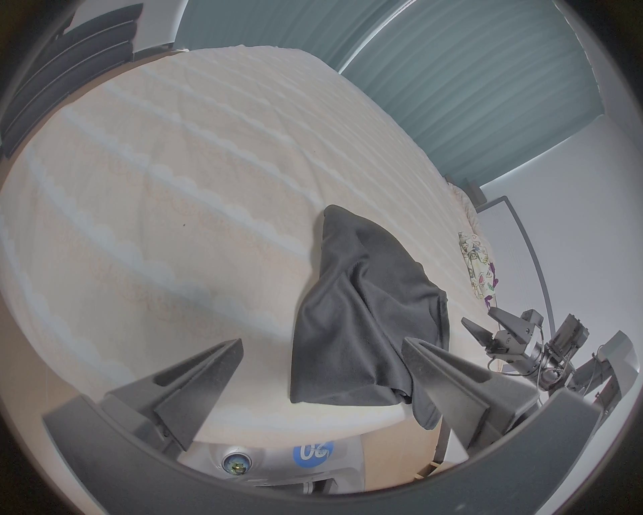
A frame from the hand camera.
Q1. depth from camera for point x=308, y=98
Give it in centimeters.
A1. 32 centimeters or so.

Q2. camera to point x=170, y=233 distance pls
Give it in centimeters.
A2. Looks like 11 centimeters.

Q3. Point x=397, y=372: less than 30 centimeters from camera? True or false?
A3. True.

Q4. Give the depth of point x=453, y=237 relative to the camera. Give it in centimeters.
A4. Looks like 61 centimeters.

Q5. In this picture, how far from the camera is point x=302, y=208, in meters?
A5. Roughly 0.19 meters.

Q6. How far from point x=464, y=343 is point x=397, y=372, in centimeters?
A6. Roughly 42 centimeters.

